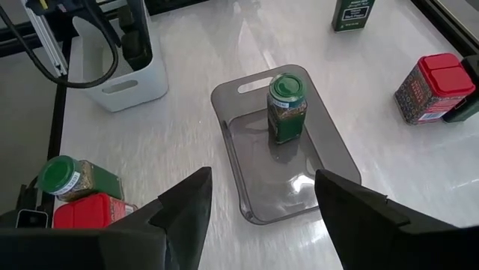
Prompt: Mirror this picture across its vertical midline: is the green-lidded jar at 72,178 now left or right of centre?
Response: right

Prompt: Hit the red-topped paprika tin at 436,85 from its right side, as seen in the image: would it move toward the picture's middle?
Response: yes

